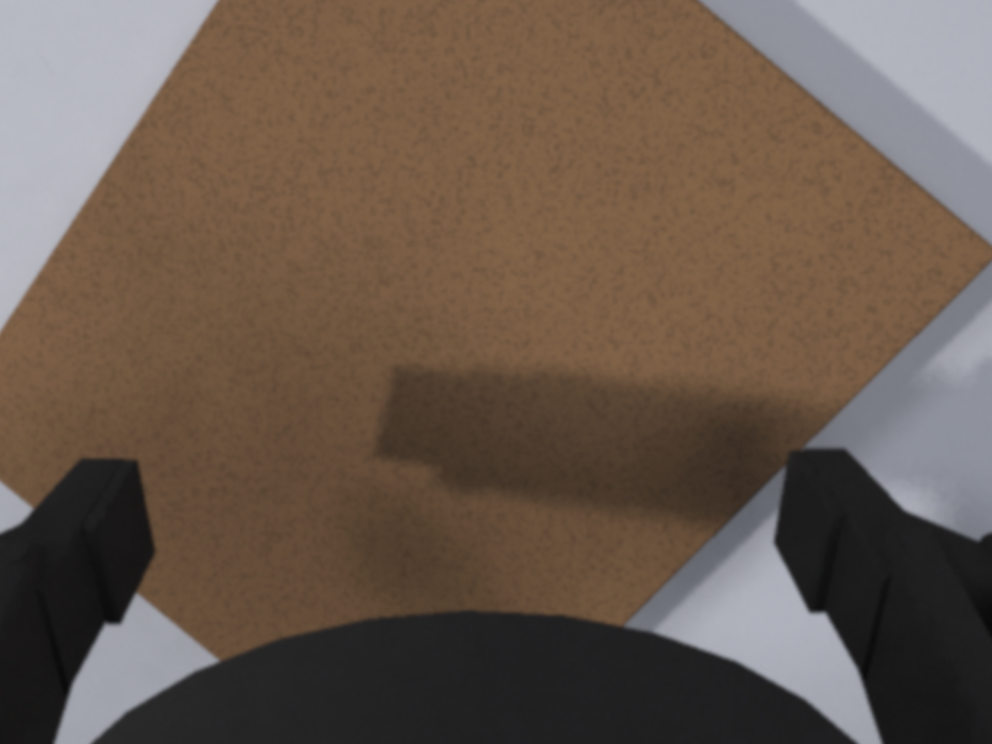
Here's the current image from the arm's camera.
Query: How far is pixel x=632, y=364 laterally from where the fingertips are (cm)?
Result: 3.4 cm right.
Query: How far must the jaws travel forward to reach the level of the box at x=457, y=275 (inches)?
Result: About 1.6 in.
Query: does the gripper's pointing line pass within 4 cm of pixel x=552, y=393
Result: Yep.
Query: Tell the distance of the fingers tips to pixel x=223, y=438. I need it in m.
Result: About 0.068 m.
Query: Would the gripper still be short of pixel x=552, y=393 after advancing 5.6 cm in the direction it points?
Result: Nope.
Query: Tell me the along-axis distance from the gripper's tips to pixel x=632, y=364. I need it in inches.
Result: About 1.2 in.
